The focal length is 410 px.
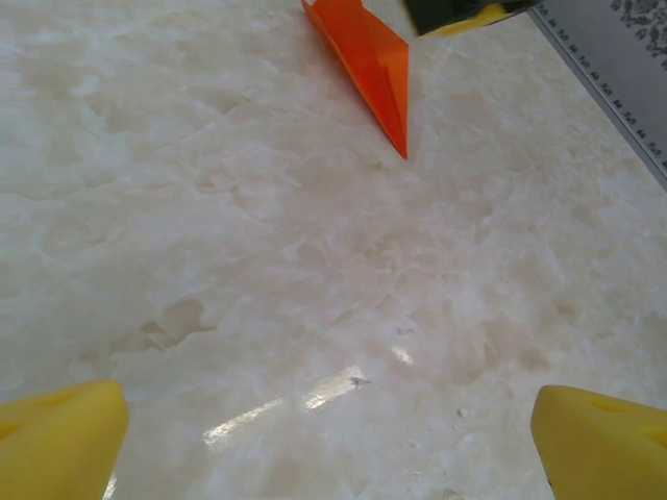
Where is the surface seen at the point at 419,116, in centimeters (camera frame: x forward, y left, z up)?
(42.0, -9.5, 14.1)

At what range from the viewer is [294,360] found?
275mm

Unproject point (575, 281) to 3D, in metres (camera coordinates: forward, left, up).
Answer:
(0.389, -0.238, -0.027)

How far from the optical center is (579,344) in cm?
35.8

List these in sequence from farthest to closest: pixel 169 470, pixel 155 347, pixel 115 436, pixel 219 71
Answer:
1. pixel 219 71
2. pixel 155 347
3. pixel 169 470
4. pixel 115 436

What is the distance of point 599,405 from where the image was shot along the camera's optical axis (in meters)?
0.078

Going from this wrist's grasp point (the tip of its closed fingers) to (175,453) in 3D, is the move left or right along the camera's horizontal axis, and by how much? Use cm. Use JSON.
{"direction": "left", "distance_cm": 8.7}

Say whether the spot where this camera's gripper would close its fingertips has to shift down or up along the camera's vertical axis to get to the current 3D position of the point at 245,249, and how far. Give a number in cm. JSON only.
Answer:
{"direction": "up", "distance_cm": 3.7}

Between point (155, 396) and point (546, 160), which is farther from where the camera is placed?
point (546, 160)

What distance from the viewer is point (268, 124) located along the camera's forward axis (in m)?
0.353

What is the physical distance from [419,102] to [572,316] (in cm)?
25.7

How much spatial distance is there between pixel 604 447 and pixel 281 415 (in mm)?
214

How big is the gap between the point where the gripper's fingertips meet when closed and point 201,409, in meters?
0.180

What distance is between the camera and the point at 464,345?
0.321m

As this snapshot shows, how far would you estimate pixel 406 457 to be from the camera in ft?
0.888

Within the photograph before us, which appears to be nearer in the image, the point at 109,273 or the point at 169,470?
the point at 169,470

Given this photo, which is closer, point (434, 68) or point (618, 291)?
point (618, 291)

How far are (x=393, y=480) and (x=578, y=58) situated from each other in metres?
0.698

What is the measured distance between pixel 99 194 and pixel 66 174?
0.087 ft

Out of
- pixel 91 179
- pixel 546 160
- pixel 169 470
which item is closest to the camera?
pixel 169 470

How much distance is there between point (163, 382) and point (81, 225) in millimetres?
118

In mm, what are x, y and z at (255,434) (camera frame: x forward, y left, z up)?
(249, 43, -110)

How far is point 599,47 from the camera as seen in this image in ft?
2.054

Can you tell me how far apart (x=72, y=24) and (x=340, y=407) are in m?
0.369

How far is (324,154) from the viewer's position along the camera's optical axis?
1.178ft

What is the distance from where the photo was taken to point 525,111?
48.4 cm

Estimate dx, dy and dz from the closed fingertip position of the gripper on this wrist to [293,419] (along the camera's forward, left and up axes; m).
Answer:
(0.165, 0.022, -0.071)
